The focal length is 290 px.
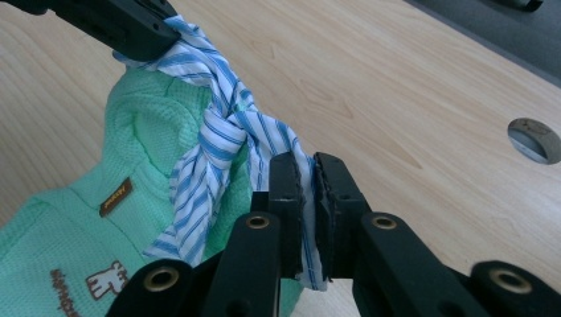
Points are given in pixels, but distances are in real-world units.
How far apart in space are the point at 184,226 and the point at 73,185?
0.495ft

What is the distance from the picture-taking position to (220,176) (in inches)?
4.23

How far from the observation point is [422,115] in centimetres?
26.0

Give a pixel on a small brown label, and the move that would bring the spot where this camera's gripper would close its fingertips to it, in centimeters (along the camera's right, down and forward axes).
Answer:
(115, 196), offset (-12.1, 1.7, 8.3)

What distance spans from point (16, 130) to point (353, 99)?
0.282 m

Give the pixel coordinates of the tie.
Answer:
[218,141]

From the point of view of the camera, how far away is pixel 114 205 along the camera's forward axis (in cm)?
19.5

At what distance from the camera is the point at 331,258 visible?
0.077 metres

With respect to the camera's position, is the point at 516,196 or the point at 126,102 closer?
the point at 126,102

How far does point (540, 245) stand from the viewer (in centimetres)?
21.1

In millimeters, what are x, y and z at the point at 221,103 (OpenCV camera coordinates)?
(-21, -20, 104)

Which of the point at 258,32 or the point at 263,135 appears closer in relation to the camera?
the point at 263,135

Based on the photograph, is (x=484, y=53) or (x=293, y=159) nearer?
(x=293, y=159)

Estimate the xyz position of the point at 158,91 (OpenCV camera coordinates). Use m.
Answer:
(-0.055, -0.031, 0.130)

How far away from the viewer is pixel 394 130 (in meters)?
0.251

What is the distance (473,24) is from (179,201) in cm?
147.3

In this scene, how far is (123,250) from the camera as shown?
0.613 feet

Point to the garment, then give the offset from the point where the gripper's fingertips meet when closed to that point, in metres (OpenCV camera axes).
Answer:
(73, 225), offset (-0.147, 0.036, 0.078)

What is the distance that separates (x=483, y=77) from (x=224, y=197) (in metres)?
0.302

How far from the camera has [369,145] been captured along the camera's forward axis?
0.241m
